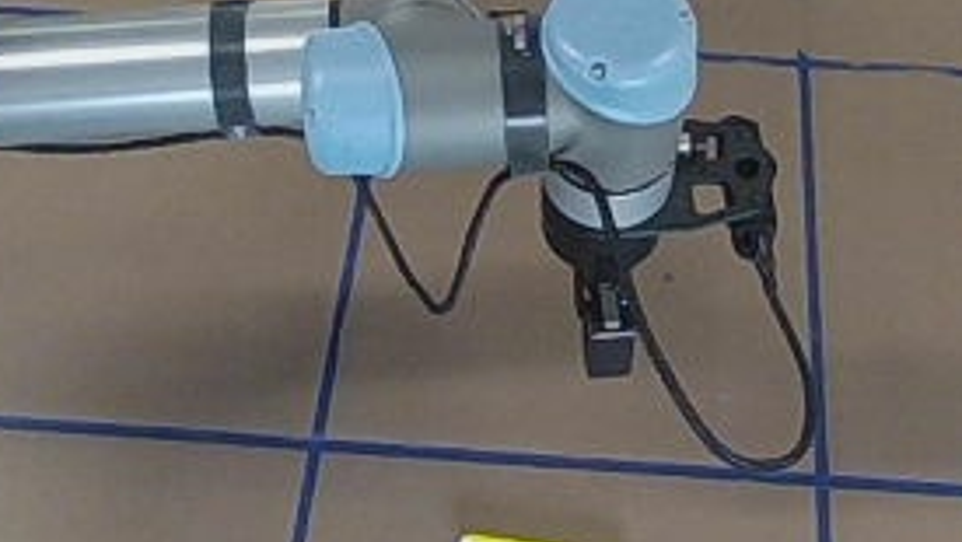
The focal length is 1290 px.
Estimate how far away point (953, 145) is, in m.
1.188
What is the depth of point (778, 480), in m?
1.008
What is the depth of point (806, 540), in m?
0.982
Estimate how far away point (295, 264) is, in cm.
111.8
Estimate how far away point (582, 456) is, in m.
1.018
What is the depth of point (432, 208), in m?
1.149
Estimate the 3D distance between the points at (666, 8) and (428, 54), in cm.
11.7
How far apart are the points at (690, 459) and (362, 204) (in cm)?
36.6
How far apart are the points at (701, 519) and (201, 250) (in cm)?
48.0
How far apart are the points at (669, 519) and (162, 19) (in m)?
0.546
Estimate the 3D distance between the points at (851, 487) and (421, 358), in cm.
35.8
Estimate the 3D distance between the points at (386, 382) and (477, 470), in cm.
10.6
